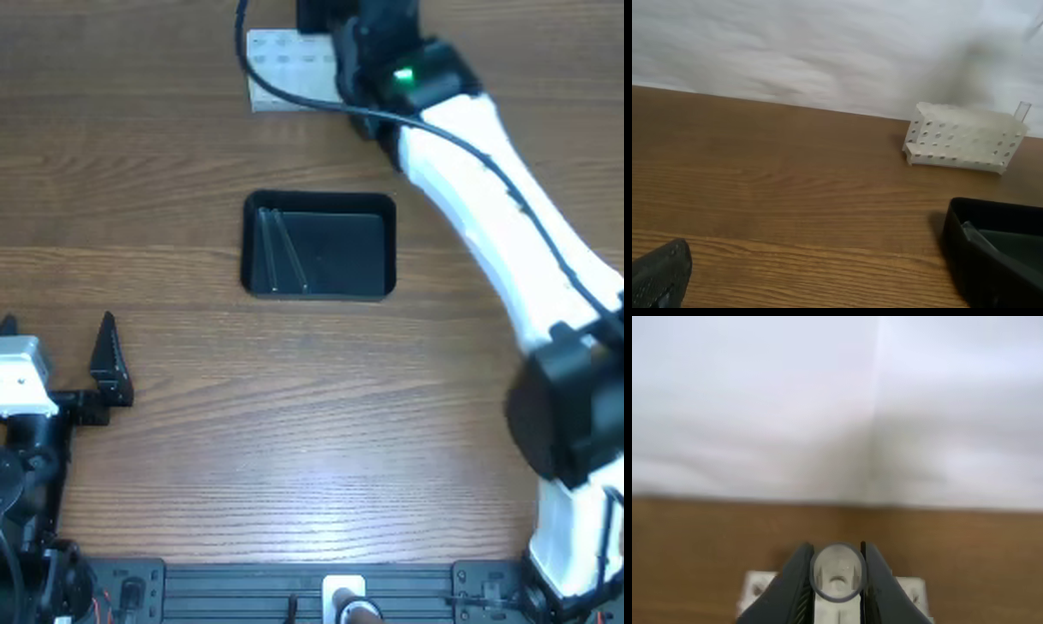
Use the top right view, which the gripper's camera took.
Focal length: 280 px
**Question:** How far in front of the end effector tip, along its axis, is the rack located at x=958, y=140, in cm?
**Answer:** 37.0

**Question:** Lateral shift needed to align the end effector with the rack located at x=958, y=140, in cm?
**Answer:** right by 20.3

